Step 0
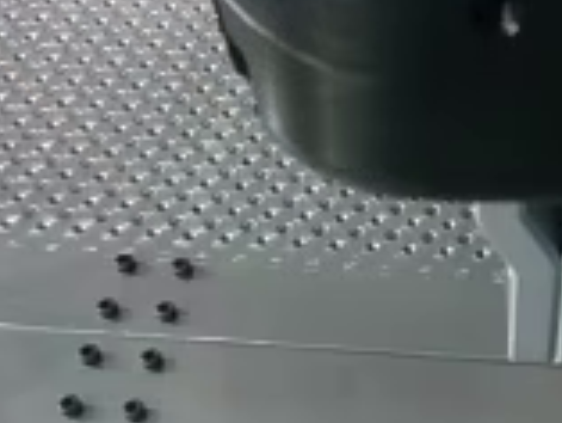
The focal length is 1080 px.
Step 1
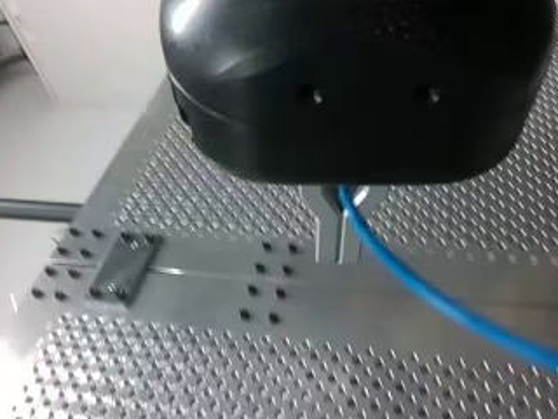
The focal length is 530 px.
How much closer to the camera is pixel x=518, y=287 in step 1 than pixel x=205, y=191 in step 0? 129mm.
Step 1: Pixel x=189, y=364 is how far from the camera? 505mm.
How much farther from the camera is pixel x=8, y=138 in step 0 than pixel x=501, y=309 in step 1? 192mm.
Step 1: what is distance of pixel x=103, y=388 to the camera 501mm.
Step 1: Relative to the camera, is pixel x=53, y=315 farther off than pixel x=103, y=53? No.
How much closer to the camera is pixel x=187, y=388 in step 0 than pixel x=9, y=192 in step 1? 1296mm.
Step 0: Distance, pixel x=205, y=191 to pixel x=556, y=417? 242mm.
